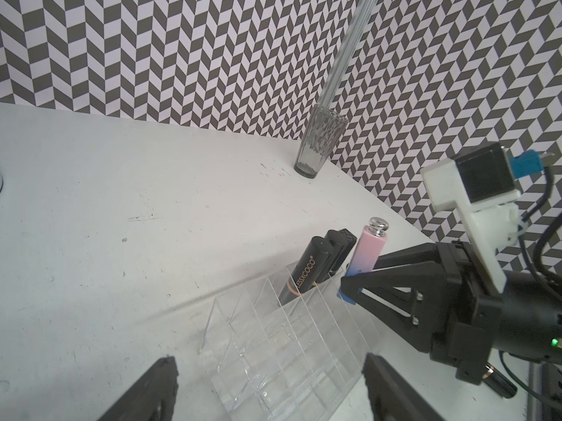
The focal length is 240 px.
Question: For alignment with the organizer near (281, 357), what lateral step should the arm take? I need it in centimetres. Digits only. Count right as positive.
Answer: 2.1

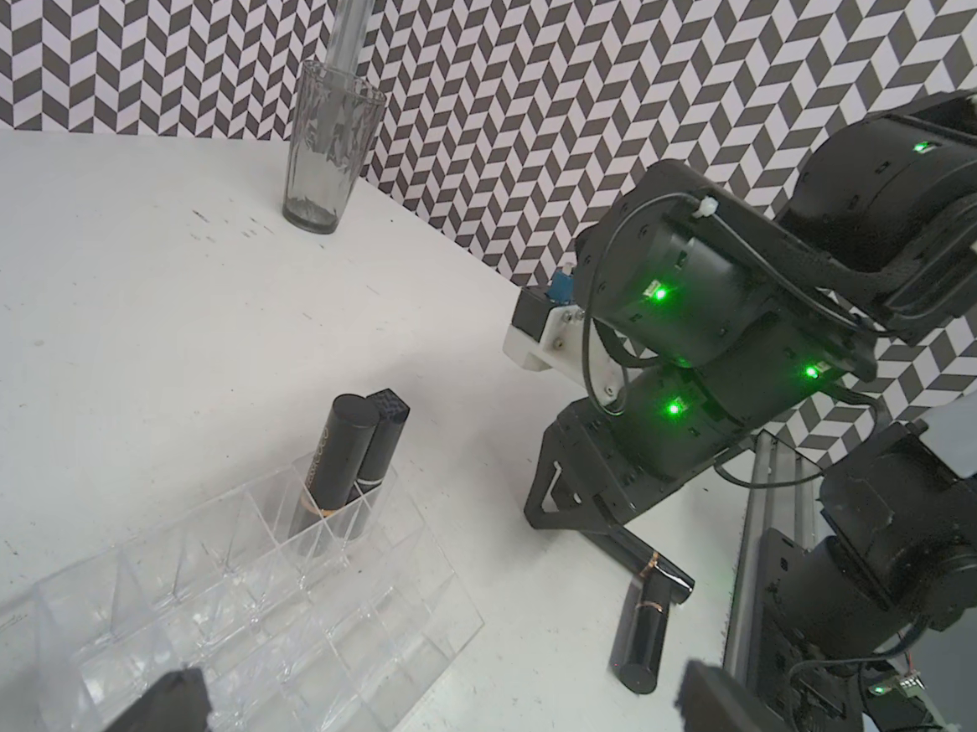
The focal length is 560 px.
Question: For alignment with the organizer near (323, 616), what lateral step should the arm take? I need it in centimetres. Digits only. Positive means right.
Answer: -4.5

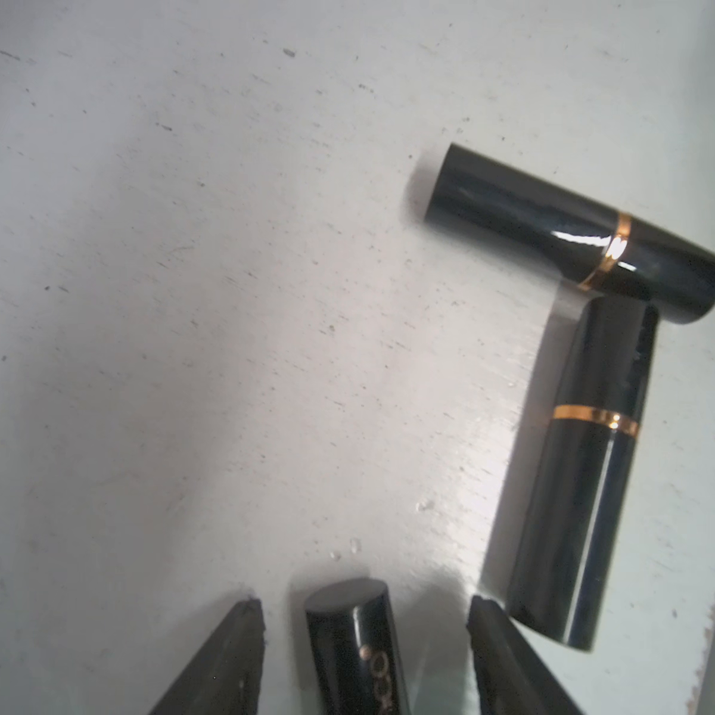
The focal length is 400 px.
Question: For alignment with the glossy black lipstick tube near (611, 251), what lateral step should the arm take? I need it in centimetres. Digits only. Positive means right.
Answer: 6.8

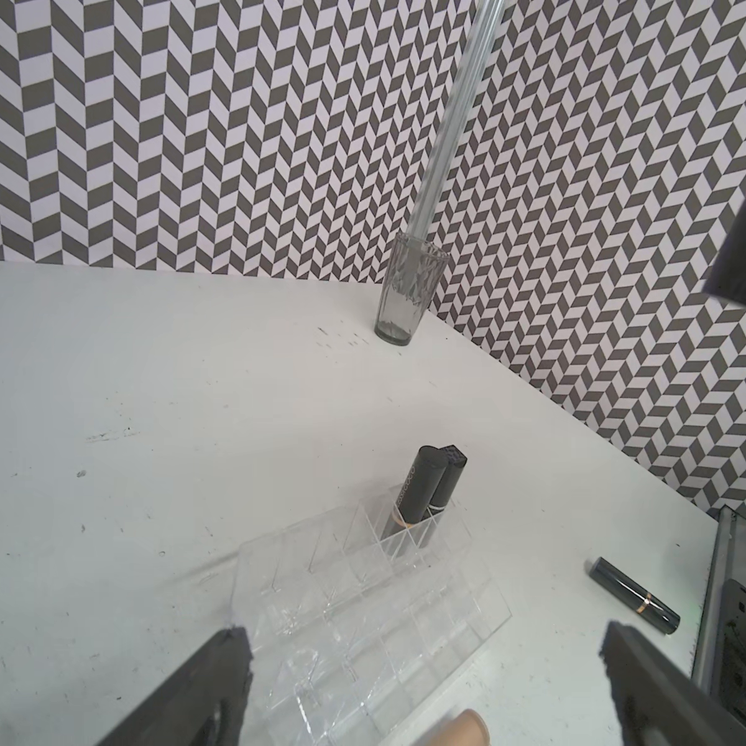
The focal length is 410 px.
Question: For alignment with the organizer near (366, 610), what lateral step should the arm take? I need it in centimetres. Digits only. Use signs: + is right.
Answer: -2.7

